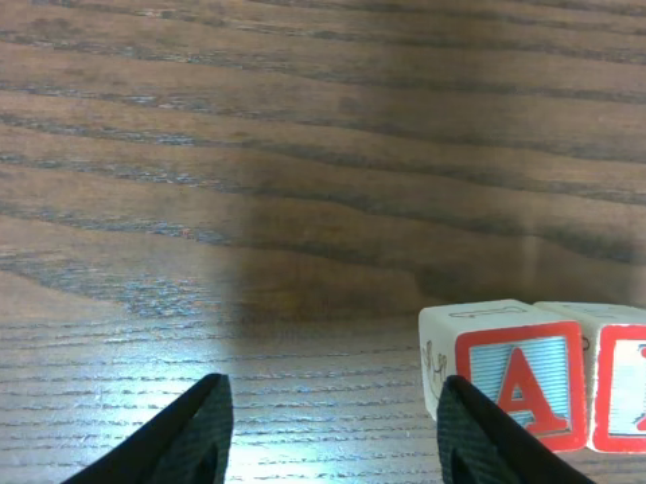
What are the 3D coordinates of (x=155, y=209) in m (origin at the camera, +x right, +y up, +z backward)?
(-0.046, 0.009, -0.121)

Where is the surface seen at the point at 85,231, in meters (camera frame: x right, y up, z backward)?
(-0.065, 0.003, -0.120)

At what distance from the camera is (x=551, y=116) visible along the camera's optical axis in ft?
0.413

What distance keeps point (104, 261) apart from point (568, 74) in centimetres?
14.3

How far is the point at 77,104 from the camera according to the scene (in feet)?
0.392

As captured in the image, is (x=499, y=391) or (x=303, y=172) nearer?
(x=499, y=391)

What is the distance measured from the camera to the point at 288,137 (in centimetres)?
12.2

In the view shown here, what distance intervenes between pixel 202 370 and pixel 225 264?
30mm

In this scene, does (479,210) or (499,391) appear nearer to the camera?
(499,391)

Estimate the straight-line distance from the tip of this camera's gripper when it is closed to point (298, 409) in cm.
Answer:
3.3

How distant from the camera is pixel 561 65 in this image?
126 mm

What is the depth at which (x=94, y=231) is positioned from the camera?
0.120 m

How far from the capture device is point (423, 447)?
12.7 centimetres

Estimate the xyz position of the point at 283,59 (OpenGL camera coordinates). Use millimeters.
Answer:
(-11, 51, -122)

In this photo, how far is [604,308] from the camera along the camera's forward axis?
0.118 meters

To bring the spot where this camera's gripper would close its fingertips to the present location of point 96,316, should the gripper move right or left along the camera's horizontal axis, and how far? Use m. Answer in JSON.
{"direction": "left", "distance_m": 0.063}

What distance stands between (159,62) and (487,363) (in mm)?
114

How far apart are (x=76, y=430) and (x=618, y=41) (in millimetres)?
192

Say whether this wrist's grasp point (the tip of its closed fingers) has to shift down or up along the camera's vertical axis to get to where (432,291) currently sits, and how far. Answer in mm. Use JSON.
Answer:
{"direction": "up", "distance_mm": 20}

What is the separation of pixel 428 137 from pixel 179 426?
9.6cm

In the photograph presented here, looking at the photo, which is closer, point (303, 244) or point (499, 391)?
point (499, 391)

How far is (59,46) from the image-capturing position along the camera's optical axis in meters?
0.119

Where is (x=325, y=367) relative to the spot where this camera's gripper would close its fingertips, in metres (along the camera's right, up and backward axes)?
(0.000, -0.002, -0.029)

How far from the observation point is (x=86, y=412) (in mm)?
121

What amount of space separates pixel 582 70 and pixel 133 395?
0.159 m
